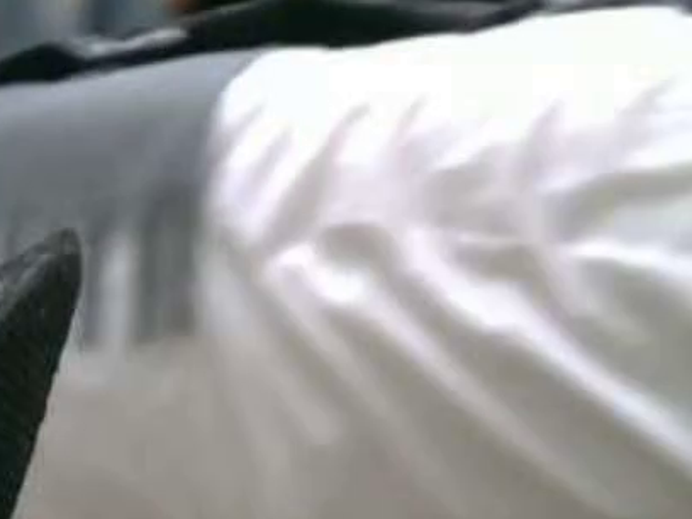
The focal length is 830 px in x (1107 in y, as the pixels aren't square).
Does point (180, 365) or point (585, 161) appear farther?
point (180, 365)

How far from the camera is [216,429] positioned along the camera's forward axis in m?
0.618

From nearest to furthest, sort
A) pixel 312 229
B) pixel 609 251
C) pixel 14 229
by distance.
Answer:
1. pixel 609 251
2. pixel 312 229
3. pixel 14 229

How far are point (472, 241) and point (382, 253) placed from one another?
6.2cm

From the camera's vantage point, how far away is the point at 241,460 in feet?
2.011

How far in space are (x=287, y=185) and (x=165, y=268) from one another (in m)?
0.113

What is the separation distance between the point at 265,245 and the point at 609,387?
24.8 cm

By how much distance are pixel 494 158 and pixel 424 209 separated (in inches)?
2.12

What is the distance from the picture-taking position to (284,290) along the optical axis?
1.912 feet

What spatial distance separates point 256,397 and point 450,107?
21.0cm

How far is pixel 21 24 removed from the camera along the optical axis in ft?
4.203

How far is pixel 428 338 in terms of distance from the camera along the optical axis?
1.768ft

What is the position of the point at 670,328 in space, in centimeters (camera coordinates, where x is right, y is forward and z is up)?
(19.0, 47.4, -3.0)

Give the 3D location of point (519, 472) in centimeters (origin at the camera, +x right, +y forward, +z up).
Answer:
(11.3, 52.7, -10.3)

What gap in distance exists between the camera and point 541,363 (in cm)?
50.6

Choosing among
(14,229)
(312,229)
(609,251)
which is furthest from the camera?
(14,229)

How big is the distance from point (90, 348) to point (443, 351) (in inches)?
11.49

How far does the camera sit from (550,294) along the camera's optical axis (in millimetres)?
506

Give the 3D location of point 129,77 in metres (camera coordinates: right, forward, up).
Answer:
(-0.179, 0.687, 0.114)

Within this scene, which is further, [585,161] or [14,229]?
[14,229]

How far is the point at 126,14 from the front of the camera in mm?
1411

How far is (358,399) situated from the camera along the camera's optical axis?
0.565 meters

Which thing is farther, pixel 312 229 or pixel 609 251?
pixel 312 229
